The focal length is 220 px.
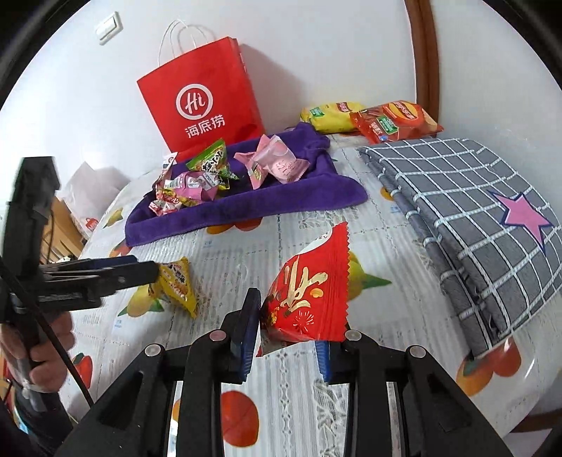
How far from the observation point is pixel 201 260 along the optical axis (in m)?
0.258

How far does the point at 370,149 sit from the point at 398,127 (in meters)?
0.115

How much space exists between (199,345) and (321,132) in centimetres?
46.7

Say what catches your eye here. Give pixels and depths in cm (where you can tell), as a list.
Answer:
- red chip bag (397, 121): 33.3 cm
- red paper bag (204, 102): 36.7 cm
- folded grey checked cloth (474, 207)
- yellow snack packet (177, 280): 19.9 cm
- red snack packet (309, 292): 7.9 cm
- yellow chip bag (330, 116): 41.2 cm

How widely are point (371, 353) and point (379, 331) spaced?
10.9 centimetres

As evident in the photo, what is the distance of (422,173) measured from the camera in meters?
0.234

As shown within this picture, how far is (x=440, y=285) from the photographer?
0.535 feet

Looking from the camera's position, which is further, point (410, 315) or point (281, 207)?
point (281, 207)

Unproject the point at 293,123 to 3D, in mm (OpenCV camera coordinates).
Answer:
(23, -314, 529)

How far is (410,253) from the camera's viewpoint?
0.653 ft

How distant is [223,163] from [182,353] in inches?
12.20

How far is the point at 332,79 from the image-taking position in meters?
0.438

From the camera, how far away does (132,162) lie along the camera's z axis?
55.7cm

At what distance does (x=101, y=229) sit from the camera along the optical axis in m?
0.415

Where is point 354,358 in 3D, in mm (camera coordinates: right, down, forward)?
(25, 43, 67)

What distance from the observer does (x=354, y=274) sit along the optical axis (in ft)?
0.652

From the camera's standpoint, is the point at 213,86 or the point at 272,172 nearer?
the point at 272,172

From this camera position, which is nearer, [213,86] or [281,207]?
[281,207]
